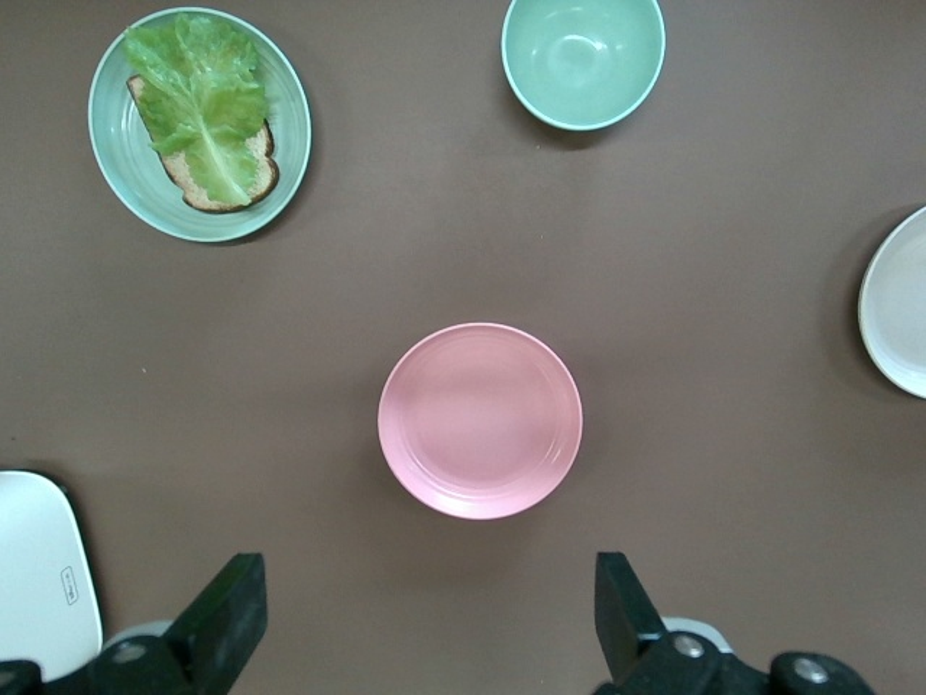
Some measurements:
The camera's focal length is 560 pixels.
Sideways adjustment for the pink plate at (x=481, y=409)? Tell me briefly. 0.9 inches right, roughly.
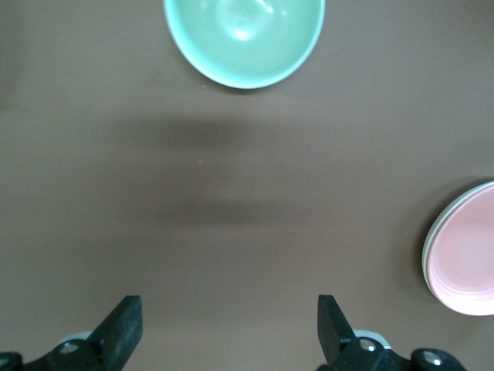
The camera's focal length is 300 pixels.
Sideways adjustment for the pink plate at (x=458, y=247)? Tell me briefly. 11.8 inches right, roughly.
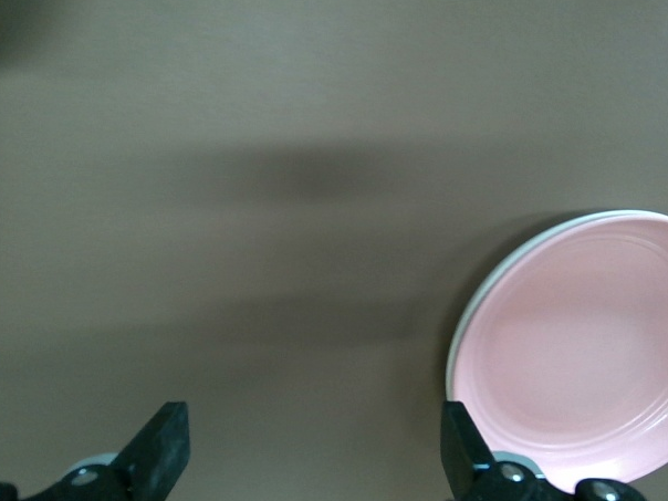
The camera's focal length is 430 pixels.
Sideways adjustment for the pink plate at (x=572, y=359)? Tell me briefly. 6.6 inches right, roughly.
